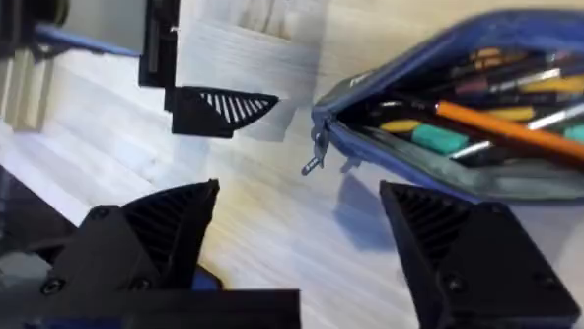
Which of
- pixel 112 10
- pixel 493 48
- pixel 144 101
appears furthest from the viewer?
pixel 144 101

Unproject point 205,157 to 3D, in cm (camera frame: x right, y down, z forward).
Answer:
(-10.6, -0.9, 44.7)

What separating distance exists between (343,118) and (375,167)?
2.49 inches

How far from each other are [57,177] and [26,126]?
118 mm

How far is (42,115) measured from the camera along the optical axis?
0.626 meters

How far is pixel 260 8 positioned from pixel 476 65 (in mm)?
242

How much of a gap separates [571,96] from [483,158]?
0.068 m

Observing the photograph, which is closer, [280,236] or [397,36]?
[397,36]

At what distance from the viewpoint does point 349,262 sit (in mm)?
357

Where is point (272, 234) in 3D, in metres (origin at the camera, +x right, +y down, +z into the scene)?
(-0.021, 0.077, 0.400)

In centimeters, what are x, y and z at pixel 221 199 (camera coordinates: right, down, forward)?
(-8.4, 4.1, 43.5)

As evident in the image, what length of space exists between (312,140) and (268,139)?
0.177 feet

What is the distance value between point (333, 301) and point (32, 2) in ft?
1.110

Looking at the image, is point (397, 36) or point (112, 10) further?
point (397, 36)

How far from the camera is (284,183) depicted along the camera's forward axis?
39.2 centimetres

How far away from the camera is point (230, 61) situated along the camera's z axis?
425 millimetres

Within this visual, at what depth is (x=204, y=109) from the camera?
1.005ft

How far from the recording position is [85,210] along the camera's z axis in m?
0.571

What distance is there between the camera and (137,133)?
1.664 feet

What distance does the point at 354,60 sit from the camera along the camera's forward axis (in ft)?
1.148

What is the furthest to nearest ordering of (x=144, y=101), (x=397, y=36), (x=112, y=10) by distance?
(x=144, y=101) → (x=397, y=36) → (x=112, y=10)

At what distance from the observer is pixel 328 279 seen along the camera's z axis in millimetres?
369

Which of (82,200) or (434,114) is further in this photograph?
(82,200)
